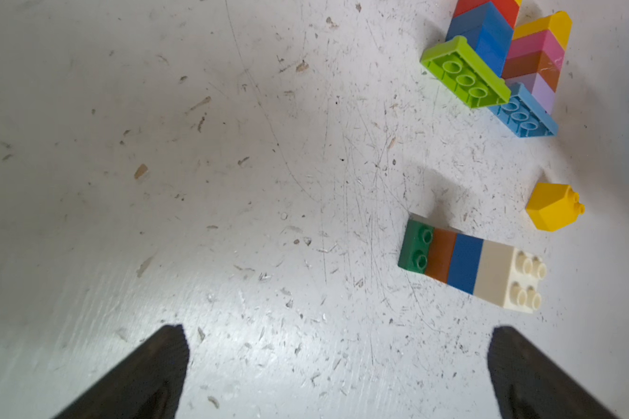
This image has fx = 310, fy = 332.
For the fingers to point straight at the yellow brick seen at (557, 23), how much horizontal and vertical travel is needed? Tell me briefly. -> That's 0.181 m to the right and 0.069 m up.
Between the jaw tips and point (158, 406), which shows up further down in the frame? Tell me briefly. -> In the frame, point (158, 406) appears further down.
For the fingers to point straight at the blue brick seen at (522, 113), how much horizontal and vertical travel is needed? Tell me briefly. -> That's 0.152 m to the right and 0.008 m up.
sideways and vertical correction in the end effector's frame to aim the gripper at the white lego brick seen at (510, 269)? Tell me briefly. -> You'd move 0.093 m to the right and 0.035 m down.
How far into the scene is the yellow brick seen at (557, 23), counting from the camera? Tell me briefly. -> Roughly 0.258 m.
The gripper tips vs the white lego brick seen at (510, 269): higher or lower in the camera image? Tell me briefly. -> The gripper tips are lower in the camera image.
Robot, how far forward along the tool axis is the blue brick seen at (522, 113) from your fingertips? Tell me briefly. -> Around 0.185 m forward.
